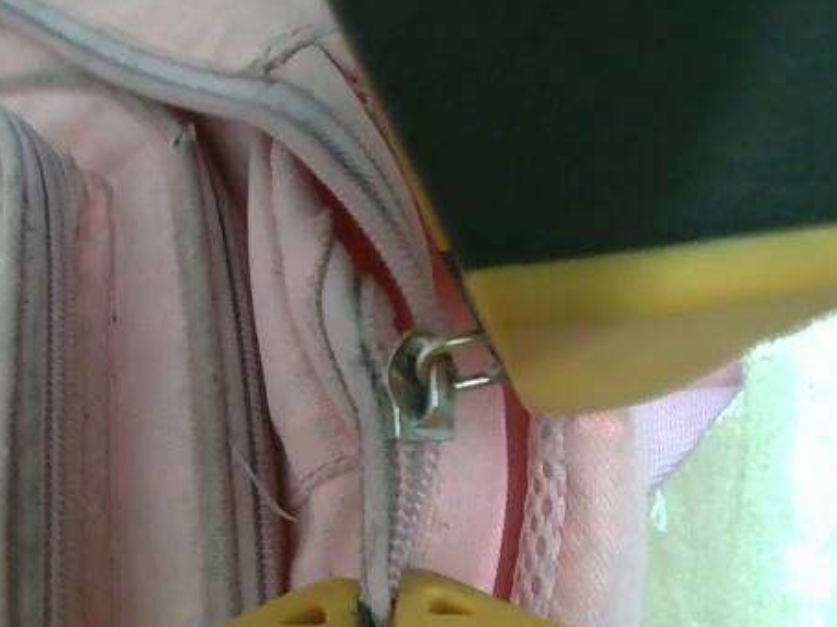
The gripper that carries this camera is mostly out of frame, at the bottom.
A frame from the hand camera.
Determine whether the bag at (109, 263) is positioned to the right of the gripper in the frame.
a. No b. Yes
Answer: a
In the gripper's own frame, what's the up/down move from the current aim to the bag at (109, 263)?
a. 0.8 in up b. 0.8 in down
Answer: a
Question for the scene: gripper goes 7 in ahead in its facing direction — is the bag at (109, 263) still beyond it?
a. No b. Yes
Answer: a
